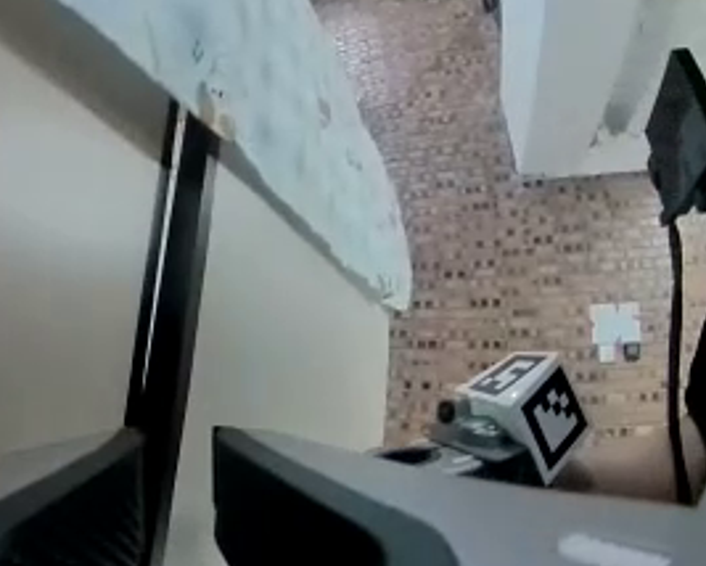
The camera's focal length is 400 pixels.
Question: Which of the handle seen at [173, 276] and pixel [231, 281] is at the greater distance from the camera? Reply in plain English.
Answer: From the camera's viewpoint, the farther of the handle seen at [173, 276] and pixel [231, 281] is pixel [231, 281].

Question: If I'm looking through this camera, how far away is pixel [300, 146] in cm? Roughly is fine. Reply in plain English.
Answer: The camera sees pixel [300, 146] at a depth of 45 cm.

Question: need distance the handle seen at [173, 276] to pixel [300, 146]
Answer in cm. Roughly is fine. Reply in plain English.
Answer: The direct distance between the handle seen at [173, 276] and pixel [300, 146] works out to 25 cm.

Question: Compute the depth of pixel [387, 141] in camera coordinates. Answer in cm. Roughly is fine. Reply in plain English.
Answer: The range from the camera to pixel [387, 141] is 295 cm.

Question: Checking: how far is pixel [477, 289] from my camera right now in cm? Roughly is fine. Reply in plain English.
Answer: From where the picture was taken, pixel [477, 289] is about 261 cm away.

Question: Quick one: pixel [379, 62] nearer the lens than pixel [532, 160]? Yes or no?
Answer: no

